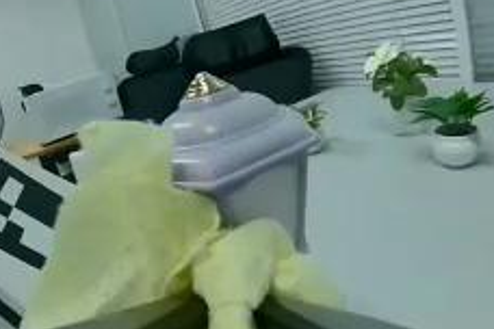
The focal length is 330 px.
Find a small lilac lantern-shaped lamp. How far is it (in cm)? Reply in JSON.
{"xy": [241, 148], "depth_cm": 11.0}
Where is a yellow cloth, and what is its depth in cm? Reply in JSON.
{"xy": [135, 241], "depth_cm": 10.4}
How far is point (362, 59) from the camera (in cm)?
95.1
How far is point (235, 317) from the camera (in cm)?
9.5
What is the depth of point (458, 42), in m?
0.699
